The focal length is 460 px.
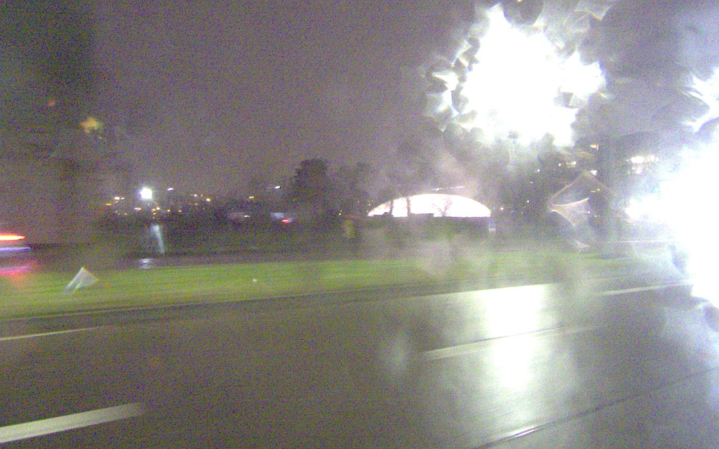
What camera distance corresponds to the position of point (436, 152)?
28602 mm

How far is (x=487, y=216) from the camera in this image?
104 ft

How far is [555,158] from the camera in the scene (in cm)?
3463

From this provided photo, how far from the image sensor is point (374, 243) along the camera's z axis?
82.2 feet

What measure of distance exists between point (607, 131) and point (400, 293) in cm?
1006

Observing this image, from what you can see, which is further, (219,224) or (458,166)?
(219,224)

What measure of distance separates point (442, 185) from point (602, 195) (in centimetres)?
1540

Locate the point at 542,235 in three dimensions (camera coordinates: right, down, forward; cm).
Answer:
(1364, 74, 3456)

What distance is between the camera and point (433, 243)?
27338 mm

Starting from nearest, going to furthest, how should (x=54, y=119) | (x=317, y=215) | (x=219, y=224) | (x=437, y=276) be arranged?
1. (x=437, y=276)
2. (x=54, y=119)
3. (x=219, y=224)
4. (x=317, y=215)

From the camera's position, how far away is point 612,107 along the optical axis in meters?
14.3

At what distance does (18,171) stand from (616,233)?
27.1 m

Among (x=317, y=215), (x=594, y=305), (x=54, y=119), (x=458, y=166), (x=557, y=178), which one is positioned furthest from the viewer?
(x=317, y=215)

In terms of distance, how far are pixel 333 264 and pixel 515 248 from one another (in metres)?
8.40

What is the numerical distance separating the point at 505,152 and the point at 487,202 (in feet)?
15.2

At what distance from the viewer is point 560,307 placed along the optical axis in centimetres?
757

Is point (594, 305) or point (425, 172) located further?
point (425, 172)

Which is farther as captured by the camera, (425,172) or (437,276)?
(425,172)

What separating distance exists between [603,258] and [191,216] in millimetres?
41432

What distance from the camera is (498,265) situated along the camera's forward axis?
11.4 meters

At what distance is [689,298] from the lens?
876 cm

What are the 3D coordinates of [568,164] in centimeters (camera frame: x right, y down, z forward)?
(1548, -428, 3419)

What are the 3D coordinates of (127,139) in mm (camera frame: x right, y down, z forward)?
(-10004, -3550, 19386)
